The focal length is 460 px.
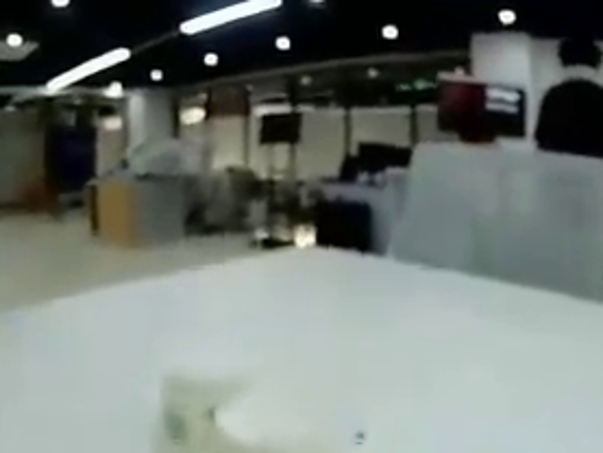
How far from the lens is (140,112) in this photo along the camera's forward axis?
18.880 ft

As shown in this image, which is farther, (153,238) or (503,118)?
(153,238)

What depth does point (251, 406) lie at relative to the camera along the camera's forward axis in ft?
0.697

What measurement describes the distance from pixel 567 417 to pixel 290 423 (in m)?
0.297

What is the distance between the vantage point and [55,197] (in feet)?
18.318

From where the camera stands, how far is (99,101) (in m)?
5.610

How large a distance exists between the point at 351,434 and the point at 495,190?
704 mm

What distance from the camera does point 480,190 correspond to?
0.906 m

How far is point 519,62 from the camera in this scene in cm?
451.2

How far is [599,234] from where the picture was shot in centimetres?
73.6

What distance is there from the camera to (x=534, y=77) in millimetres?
4511

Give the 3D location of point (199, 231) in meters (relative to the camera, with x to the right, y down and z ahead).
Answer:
(-1.342, 0.066, 5.989)

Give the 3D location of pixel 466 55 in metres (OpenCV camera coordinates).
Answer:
(2.073, -2.078, 5.118)

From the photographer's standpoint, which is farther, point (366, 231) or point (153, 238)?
point (153, 238)

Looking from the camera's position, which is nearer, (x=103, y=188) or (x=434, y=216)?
(x=434, y=216)

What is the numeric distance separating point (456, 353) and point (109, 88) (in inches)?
241.91

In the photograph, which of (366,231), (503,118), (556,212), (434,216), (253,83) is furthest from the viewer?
(253,83)

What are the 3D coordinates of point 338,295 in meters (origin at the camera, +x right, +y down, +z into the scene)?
(0.059, 0.105, 0.710)

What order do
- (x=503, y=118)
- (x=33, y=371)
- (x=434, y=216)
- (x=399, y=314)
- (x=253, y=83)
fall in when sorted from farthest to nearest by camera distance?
(x=253, y=83), (x=503, y=118), (x=434, y=216), (x=399, y=314), (x=33, y=371)

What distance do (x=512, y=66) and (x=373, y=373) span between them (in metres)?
5.111

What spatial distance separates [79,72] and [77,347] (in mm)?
6072

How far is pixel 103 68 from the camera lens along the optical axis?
558.0 centimetres

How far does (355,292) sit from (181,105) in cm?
561.7
